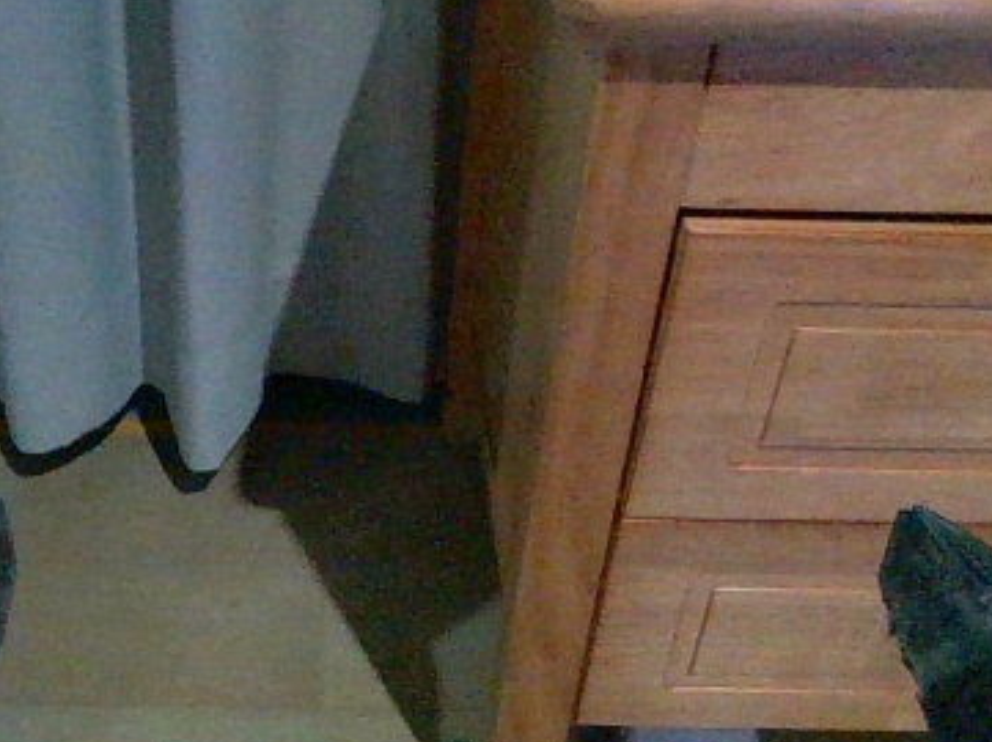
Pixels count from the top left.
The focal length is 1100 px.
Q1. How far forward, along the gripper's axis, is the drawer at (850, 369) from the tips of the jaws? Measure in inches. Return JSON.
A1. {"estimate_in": 11.2}

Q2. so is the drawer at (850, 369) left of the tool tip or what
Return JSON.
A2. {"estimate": false}

